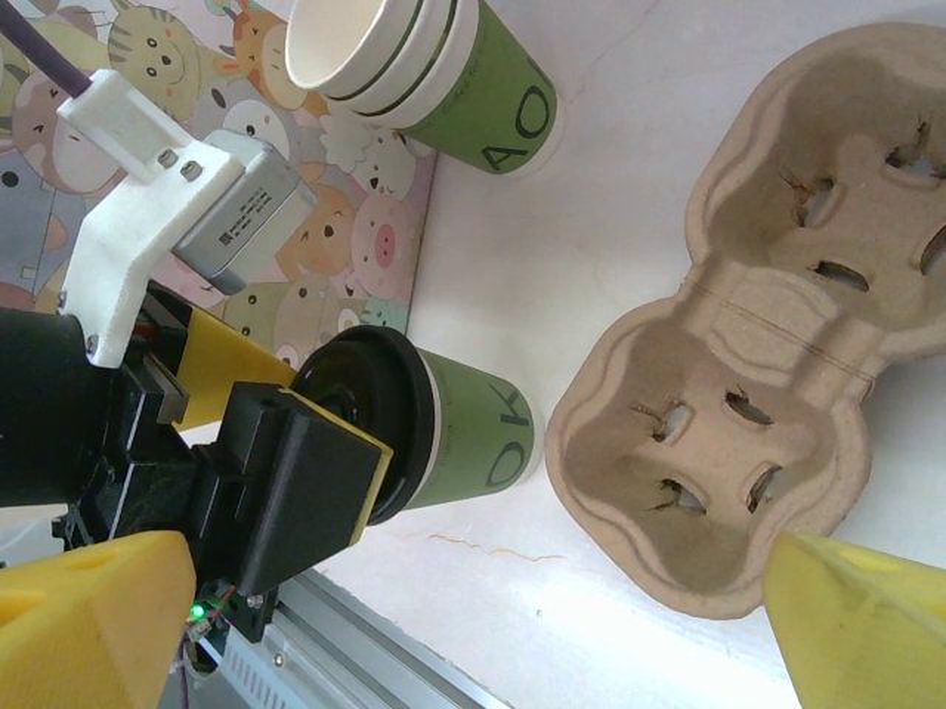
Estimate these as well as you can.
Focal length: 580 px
does the tool need to go right to center on the cup carrier
True or false?

true

For the next grasp on the sheet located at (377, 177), shift left or shift right? Use a full sentence.

The lateral correction needed for the sheet is to the left.

Hey, is the hand aimed at the takeout coffee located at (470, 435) to within about 0.03 m? True or false?

false

How much left-right adjustment before the fingers are lined up with the stacked cups? Give it in metres. Roughly is fine. Use a full sentence.

Taken left-right from the claw, the stacked cups are located 0.01 m to the right.

